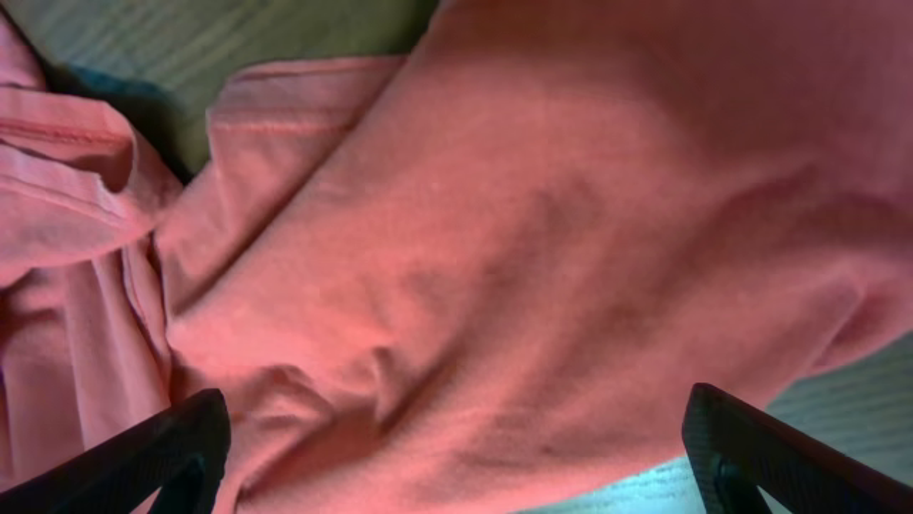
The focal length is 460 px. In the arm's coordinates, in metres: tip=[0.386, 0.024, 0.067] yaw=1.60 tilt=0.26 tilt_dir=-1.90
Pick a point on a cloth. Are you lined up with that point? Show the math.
Cloth: at (542, 243)
Spot straight below the gripper: (502, 292)
Offset right in the image ≈ 0.011 m
Offset up in the image ≈ 0.017 m
Image right, in the arm's axes = (cos(yaw), sin(yaw)) = (cos(1.60), sin(1.60)) = (-0.029, 1.000)
Image up, in the arm's axes = (-sin(yaw), cos(yaw)) = (-1.000, -0.029)
Move = offset right * image right + offset up * image up = 0.011 * (-0.029, 1.000) + 0.017 * (-1.000, -0.029) = (-0.017, 0.011) m
Target = tip + move = (0.386, 0.024) + (-0.017, 0.011) = (0.369, 0.035) m
Distance to move = sqrt((-0.017)^2 + 0.011^2) = 0.02025 m
Lined up (within 0.02 m)? 0.02025 >= 0.02, so no
